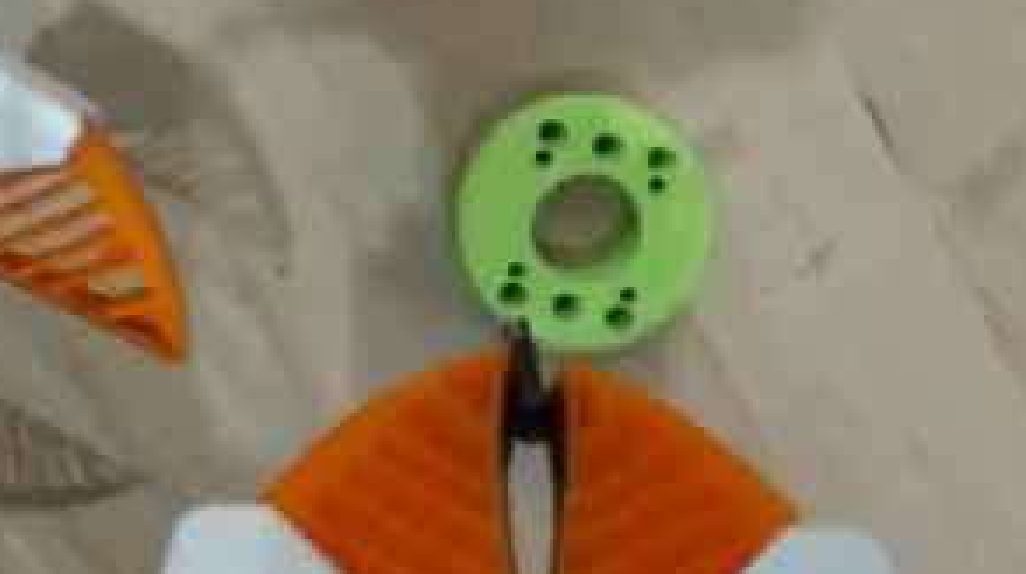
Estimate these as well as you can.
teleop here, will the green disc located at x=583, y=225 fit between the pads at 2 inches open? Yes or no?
No

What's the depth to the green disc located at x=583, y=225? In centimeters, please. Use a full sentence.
The green disc located at x=583, y=225 sits 45.4 centimeters from the camera.

